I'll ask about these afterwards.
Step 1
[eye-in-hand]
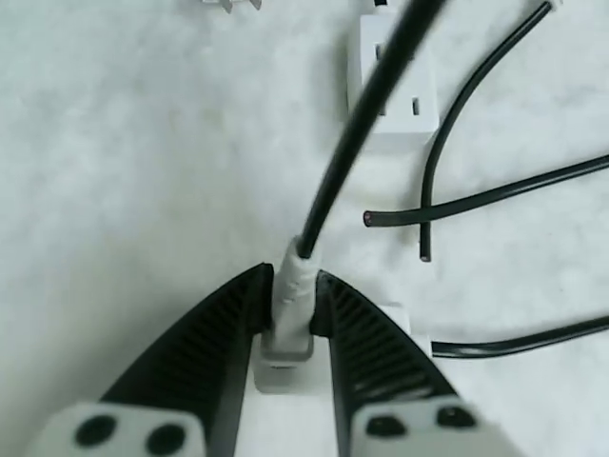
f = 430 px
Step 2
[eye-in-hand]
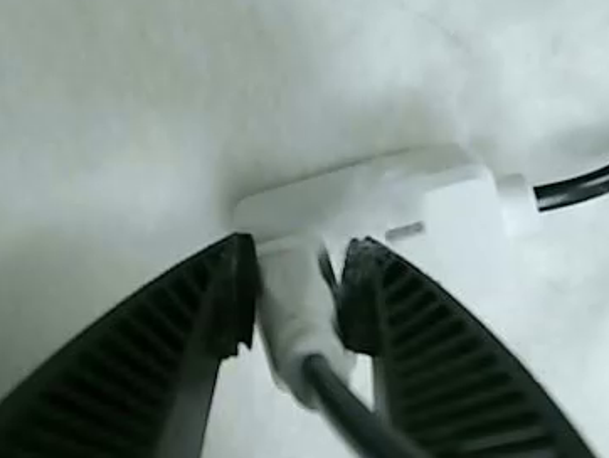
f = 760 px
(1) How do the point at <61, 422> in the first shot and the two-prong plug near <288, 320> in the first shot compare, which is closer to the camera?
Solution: point at <61, 422> in the first shot
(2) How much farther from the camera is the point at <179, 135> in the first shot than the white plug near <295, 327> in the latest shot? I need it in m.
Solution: 0.046
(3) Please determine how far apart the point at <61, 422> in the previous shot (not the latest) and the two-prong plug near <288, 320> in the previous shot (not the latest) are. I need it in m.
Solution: 0.066
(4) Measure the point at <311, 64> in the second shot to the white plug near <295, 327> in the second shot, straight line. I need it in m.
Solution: 0.056
